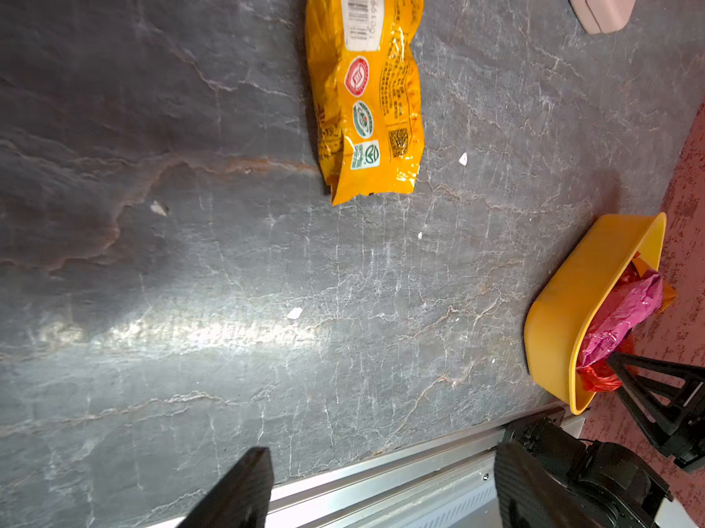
To center on the shallow mustard-yellow plastic storage box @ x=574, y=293, the arm must translate right.
The approach-axis offset between the TCP and the shallow mustard-yellow plastic storage box is 0.24 metres.
